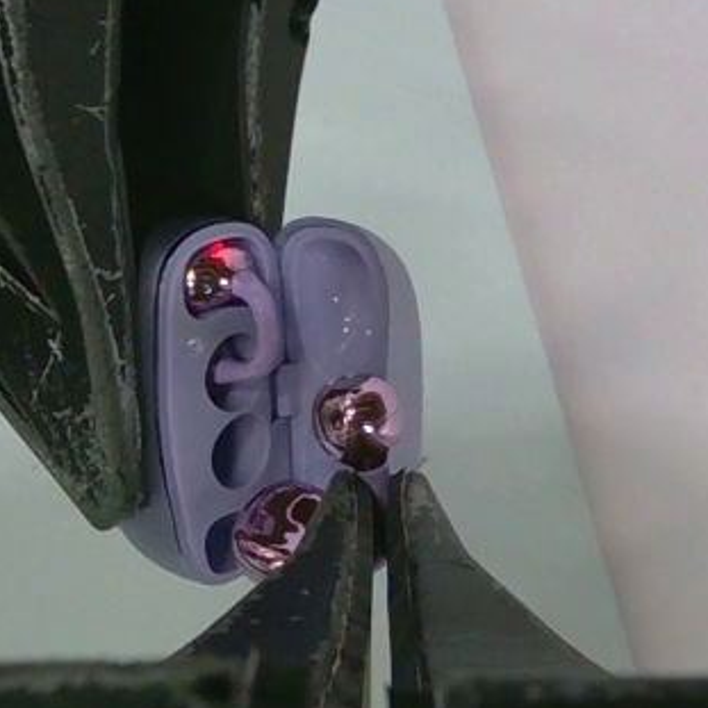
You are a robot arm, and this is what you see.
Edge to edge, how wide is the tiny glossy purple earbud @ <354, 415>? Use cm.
1.2 centimeters
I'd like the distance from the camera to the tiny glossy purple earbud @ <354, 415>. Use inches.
5.5 inches
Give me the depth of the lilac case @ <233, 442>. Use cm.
16.1 centimeters
